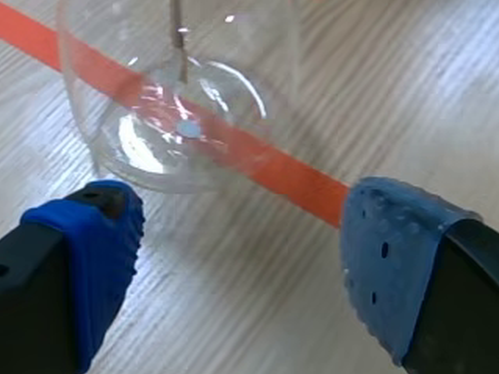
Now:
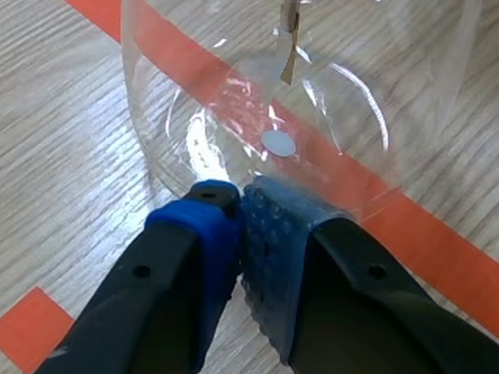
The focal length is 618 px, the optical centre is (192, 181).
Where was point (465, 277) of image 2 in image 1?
[329, 201]
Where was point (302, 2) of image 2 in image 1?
[183, 31]
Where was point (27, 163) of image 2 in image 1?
[2, 171]
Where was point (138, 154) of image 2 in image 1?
[85, 151]
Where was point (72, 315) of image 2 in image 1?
hidden
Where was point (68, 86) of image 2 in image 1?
[23, 109]
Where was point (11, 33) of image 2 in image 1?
out of view
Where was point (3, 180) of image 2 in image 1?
out of view
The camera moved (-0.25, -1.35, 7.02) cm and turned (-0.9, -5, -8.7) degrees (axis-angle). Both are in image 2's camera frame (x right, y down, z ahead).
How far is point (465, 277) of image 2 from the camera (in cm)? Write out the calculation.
Same point in image 1: (329, 201)
Lens distortion: small
With the camera's turn undone = (329, 201) rotated by (0.9, 5, 8.7) degrees = (383, 217)
Parallax in x = 383 - 465 = -82 px
Pixels from centre = 383 - 192 = 191 px
Depth = (focal length · move right - pixels from centre · move ahead) / parallax = (618 · (-0.25) - 191 · 7.02) / (-82) = (-154.5 - 1340.82) / (-82) = -1495.32 / (-82) = 18.2 cm
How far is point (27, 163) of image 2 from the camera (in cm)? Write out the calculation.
Same point in image 1: (2, 171)
Lens distortion: small
With the camera's turn undone = (2, 171) rotated by (0.9, 5, 8.7) degrees = (64, 138)
Parallax in x = 64 - 27 = 37 px
Pixels from centre = 64 - 192 = -128 px
Depth = (focal length · move right - pixels from centre · move ahead) / parallax = (618 · (-0.25) - (-128) · 7.02) / 37 = (-154.5 - (-898.56)) / 37 = 744.06 / 37 = 20.1 cm
